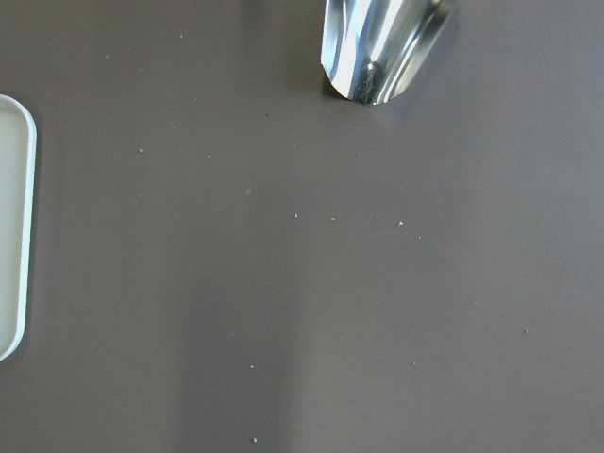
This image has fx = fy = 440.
How far would I have to move to get from pixel column 401, row 430 to pixel column 4, row 113 in a straight line?
(A) 0.412 m
(B) 0.635 m
Answer: A
What is the true 3D distance from pixel column 570, row 293 to pixel column 428, row 143?
(A) 0.281 m
(B) 0.938 m
(C) 0.153 m
(D) 0.513 m
Answer: C
What depth does the camera see pixel column 401, row 430 at?
(A) 0.082 m
(B) 0.662 m
(C) 0.165 m
(D) 0.330 m
Answer: D
What is the direct line distance between pixel column 201, row 141 and pixel column 561, row 319?
(A) 0.675 m
(B) 0.309 m
Answer: B
Estimate depth: pixel column 428, row 143.
(A) 0.186 m
(B) 0.613 m
(C) 0.338 m
(D) 0.103 m
Answer: C
what is distance of pixel column 201, row 141 to the camera
(A) 0.636 m
(B) 0.354 m
Answer: B
Check whether the distance from the camera to pixel column 570, row 293 is below 0.15 m.
(A) Yes
(B) No
Answer: B
